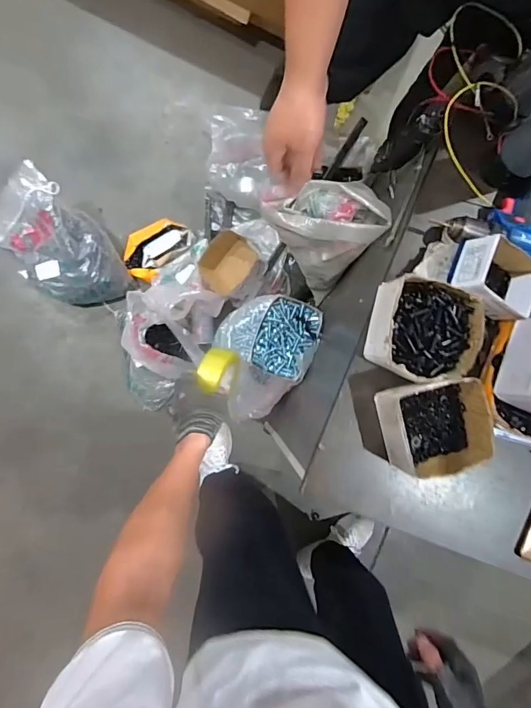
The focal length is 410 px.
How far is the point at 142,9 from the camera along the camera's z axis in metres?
1.193

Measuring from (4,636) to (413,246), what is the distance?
1.479 meters

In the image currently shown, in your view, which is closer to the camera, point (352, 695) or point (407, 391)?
point (352, 695)

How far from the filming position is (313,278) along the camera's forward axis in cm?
102.3

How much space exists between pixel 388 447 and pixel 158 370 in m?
0.619

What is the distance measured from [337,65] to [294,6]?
336 mm

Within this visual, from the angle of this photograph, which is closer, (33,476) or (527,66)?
(527,66)

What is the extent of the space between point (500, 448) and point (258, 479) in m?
0.791

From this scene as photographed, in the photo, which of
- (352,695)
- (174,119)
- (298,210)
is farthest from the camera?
(174,119)

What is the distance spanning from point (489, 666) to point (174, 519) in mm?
1677

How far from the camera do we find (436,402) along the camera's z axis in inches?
26.38

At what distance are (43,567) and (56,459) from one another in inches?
12.97

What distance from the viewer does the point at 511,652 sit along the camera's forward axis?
148.8cm

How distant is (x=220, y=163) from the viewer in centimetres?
112.0

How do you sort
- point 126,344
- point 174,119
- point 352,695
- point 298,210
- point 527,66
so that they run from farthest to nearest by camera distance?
1. point 174,119
2. point 126,344
3. point 298,210
4. point 527,66
5. point 352,695

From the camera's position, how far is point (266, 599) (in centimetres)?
71.2

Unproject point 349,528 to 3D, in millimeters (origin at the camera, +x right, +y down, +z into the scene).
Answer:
(260, 541, 1283)

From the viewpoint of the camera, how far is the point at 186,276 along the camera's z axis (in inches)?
47.45

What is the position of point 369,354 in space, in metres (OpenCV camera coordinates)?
(0.164, 0.001, 0.655)

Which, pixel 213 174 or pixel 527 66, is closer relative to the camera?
pixel 527 66

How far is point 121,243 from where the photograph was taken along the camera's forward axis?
1.221 m

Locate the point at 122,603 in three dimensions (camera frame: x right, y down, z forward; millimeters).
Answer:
(-137, 239, 397)

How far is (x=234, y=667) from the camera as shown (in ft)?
1.576
